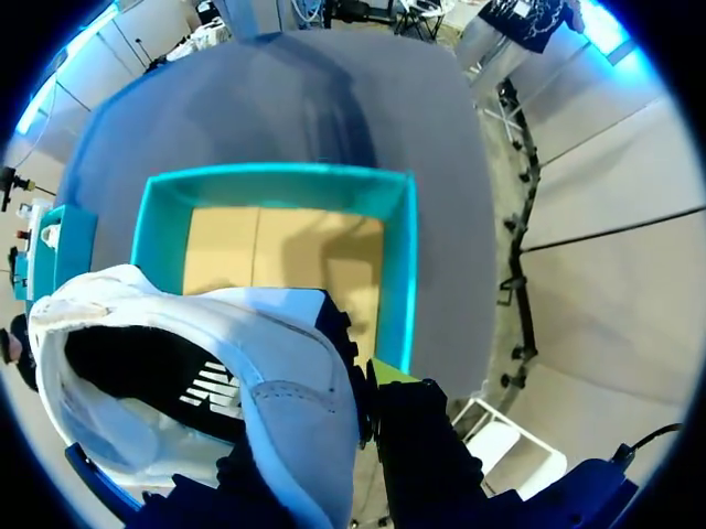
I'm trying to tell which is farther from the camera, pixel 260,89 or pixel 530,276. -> Pixel 530,276
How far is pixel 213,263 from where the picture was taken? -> 35.7 centimeters
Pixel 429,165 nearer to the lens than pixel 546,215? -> Yes
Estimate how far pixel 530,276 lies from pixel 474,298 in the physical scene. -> 102.7 centimeters
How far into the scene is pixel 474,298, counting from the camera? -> 39.4 centimeters
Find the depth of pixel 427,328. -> 38.0 centimeters
